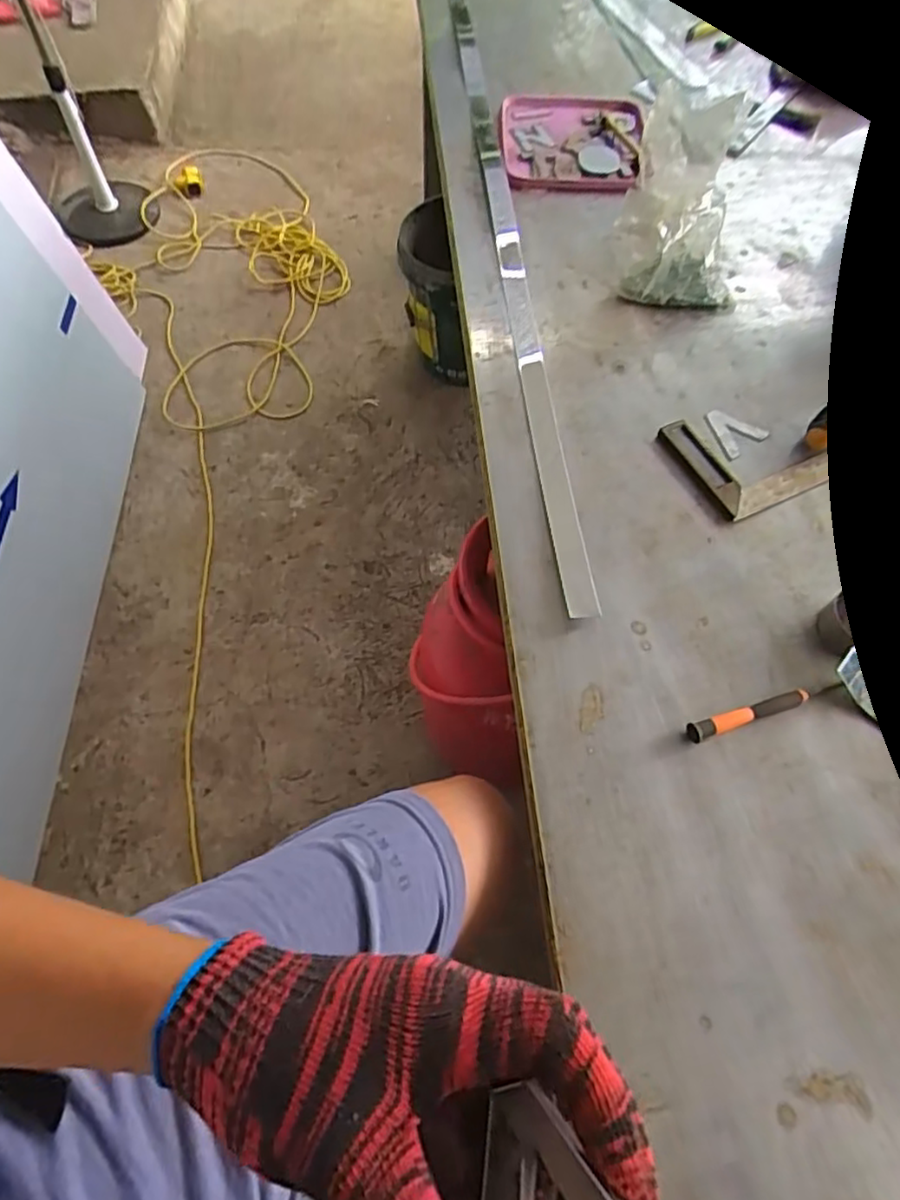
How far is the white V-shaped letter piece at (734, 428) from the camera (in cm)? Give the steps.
Edge pixels: (708, 412), (738, 458)
True size ≈ 5.2 cm
Size in pixels = √((738 - 708)² + (458 - 412)²) = 55 px
Focal length ≈ 680 px
Distance = focal length × true size / size in pixels = 680 × 5.2 / 55 = 64.3 cm
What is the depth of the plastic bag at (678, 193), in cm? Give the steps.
Edge pixels: (681, 83), (665, 309)
True size ≈ 25.0 cm
Size in pixels = √((681 - 665)² + (309 - 83)²) = 227 px
Distance = focal length × true size / size in pixels = 680 × 25.0 / 227 = 74.9 cm
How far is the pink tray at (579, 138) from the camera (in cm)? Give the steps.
Edge pixels: (498, 130), (642, 135)
True size ≈ 19.0 cm
Size in pixels = √((642 - 498)² + (135 - 130)²) = 144 px
Distance = focal length × true size / size in pixels = 680 × 19.0 / 144 = 89.7 cm
